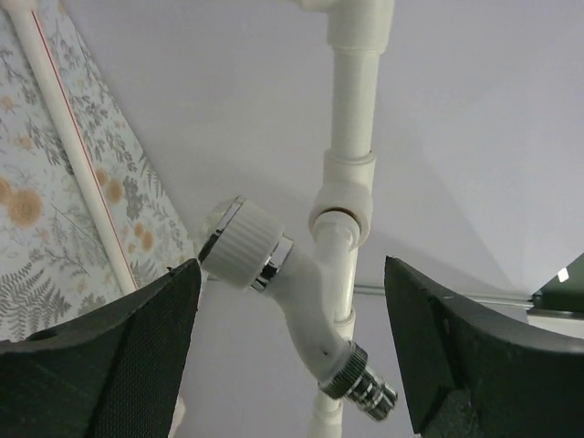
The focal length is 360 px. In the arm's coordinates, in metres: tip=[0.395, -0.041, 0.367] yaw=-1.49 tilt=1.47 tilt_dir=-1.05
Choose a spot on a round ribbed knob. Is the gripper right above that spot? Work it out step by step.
Round ribbed knob: pixel (242, 234)
Going straight down, the gripper lands at: (259, 265)
Error right in the image ~ 0.005 m, ignoring height (the point only appears left of the landing spot because of the viewpoint)
Error up in the image ~ 0.012 m
Image right, in the arm's axes = (cos(yaw), sin(yaw)) = (cos(-1.49), sin(-1.49)) = (0.081, -0.997)
Image up, in the arm's axes = (-sin(yaw), cos(yaw)) = (0.997, 0.081)
Move = error right * image right + error up * image up = 0.005 * (0.081, -0.997) + 0.012 * (0.997, 0.081) = (0.012, -0.004) m
Target = tip + move = (0.395, -0.041) + (0.012, -0.004) = (0.407, -0.045) m
Length of the move = sqrt(0.012**2 + (-0.004)**2) = 0.013 m
Lined up (within 0.02 m)? 0.013 < 0.02, so yes
